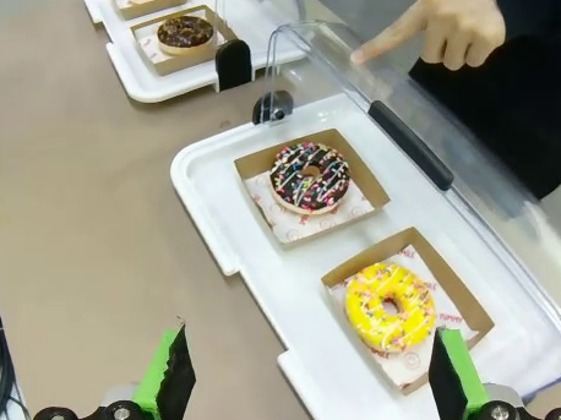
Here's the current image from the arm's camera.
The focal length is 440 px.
Q: From the camera's viewpoint, is the yellow-iced donut at (x=390, y=306) closer in than the sprinkled choc donut at (x=310, y=174)?
A: yes
Q: Please tell me whether point (x=142, y=163) or point (x=232, y=327) is farther from the camera. Use a full sentence.
A: From the camera's viewpoint, the farther of point (x=142, y=163) and point (x=232, y=327) is point (x=142, y=163).
Q: how far away is point (x=108, y=61) from the camera in this shot
No need to be exact. Use a full sentence.
A: From the lens, point (x=108, y=61) is about 0.67 m away.
Q: Tell me if point (x=169, y=267) is farther away than point (x=506, y=227).
A: yes
